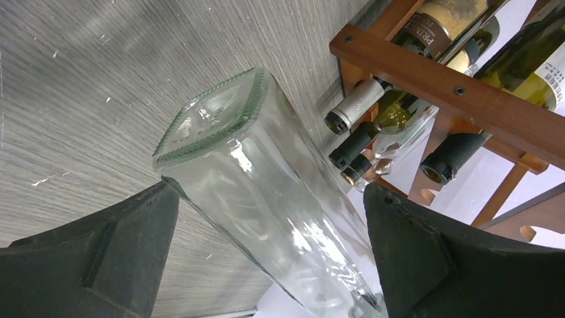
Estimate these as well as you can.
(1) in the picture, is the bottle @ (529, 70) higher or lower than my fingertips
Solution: higher
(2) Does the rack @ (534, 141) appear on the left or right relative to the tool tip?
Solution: right
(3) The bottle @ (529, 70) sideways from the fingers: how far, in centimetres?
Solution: right 23.6 centimetres
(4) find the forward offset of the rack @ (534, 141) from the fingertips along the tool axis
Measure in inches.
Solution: 2.5 inches
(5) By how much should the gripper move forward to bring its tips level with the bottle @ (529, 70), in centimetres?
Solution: 15.4 centimetres
